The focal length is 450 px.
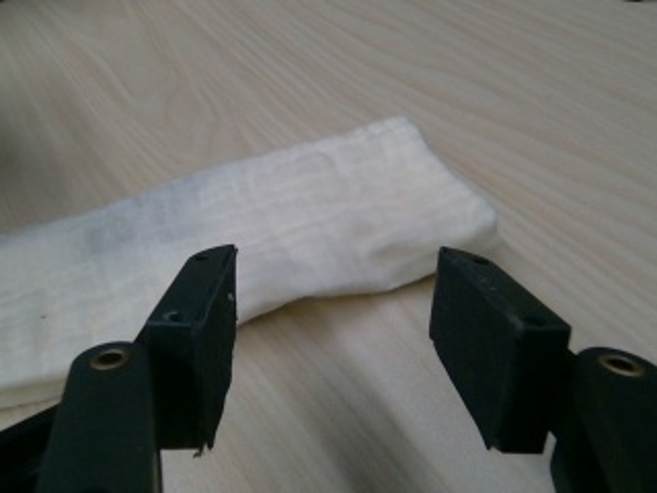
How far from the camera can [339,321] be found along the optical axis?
153 millimetres

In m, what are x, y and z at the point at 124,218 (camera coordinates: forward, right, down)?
(0.161, -0.077, -0.010)

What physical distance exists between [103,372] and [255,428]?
81 millimetres

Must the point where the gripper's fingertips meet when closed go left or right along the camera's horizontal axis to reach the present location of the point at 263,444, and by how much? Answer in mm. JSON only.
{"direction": "left", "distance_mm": 18}

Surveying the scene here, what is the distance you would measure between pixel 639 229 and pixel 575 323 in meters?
0.052

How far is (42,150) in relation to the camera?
20.3cm

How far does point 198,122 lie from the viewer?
0.700 feet

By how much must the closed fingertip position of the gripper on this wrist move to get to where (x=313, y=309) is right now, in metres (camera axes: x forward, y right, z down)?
(0.043, -0.005, 0.015)

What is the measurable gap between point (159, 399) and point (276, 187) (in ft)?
0.361

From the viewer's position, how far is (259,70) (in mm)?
237

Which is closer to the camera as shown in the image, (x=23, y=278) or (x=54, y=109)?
(x=23, y=278)

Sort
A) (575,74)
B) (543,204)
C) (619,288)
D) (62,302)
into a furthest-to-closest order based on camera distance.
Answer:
(575,74) → (543,204) → (619,288) → (62,302)

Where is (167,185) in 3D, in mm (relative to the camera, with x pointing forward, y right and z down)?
(172, -64, -24)

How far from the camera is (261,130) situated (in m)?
0.210

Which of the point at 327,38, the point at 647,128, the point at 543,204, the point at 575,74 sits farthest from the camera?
the point at 327,38

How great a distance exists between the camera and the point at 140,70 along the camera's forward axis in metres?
0.239

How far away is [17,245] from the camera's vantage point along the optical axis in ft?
0.507

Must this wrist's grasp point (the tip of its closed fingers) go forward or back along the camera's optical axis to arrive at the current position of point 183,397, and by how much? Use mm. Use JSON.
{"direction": "back", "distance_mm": 44}

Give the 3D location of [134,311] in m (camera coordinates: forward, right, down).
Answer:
(0.137, -0.062, 0.021)

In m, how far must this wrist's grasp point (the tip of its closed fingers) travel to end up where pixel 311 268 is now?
0.041

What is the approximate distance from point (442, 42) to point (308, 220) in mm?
152

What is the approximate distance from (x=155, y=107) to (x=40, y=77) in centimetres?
8.2

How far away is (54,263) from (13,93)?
0.142 metres

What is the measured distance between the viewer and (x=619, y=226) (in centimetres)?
17.6

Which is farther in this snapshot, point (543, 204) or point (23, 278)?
point (543, 204)

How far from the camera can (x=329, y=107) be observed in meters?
0.218

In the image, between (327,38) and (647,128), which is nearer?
(647,128)
